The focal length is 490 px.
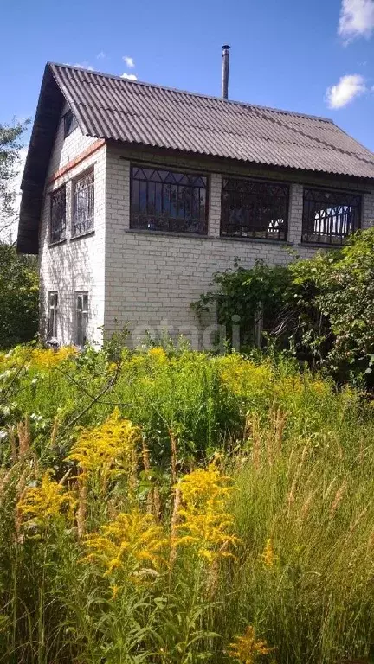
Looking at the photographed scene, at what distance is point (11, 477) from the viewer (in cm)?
201

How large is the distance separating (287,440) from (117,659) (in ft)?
8.18

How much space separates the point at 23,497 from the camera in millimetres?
1812

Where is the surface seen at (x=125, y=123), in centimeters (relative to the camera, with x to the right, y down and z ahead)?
(-117, -396, 929)

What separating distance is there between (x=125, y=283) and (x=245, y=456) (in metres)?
6.04

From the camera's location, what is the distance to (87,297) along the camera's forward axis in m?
10.6

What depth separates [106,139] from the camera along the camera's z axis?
8602mm

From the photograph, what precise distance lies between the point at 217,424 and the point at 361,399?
2.58 m

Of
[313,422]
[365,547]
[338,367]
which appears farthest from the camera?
[338,367]

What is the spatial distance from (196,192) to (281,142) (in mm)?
2829

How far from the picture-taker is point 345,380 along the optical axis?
22.2 ft

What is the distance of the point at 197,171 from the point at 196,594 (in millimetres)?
9359

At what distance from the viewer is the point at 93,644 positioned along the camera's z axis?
149cm

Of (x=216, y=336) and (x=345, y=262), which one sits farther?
(x=216, y=336)

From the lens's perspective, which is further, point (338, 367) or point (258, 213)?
point (258, 213)

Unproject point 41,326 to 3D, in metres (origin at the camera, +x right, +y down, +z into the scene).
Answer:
(-4.16, -0.16, 14.06)

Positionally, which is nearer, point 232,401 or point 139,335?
point 232,401

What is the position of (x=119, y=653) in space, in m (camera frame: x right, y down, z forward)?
(-0.19, 0.92, 1.41)

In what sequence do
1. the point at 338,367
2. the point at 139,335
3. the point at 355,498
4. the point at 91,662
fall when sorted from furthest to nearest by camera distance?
1. the point at 139,335
2. the point at 338,367
3. the point at 355,498
4. the point at 91,662

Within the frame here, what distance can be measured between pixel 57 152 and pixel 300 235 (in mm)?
6499

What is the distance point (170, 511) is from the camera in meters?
2.57

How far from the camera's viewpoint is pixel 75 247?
429 inches

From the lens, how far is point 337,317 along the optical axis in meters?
6.63
